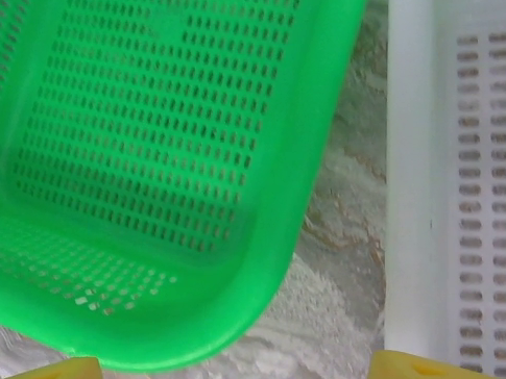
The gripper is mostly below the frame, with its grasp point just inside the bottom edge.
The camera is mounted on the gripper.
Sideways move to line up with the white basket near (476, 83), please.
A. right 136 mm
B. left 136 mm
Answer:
A
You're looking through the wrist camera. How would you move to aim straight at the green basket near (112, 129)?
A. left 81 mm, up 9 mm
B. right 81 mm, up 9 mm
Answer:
A
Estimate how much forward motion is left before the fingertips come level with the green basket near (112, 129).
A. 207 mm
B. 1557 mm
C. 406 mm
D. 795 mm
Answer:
A
